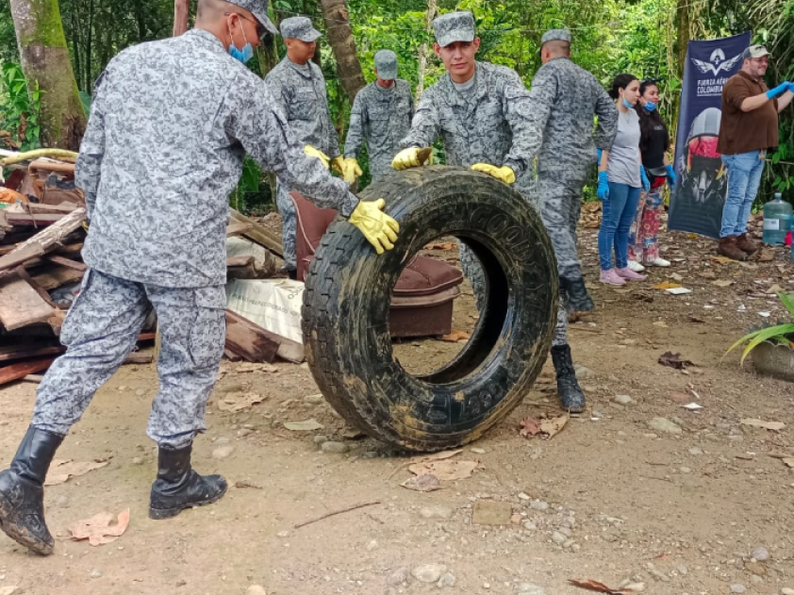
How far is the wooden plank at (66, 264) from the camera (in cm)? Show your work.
Endpoints: (46, 257), (86, 268)
Actual span: about 25.6 cm
Span in the image = sqrt((86 - 46)^2 + (268 - 257)^2) = 41 px
Focal length: about 840 px
Distance from the camera = focal length * actual span / span in the image = 840 * 25.6 / 41 = 524.5 cm
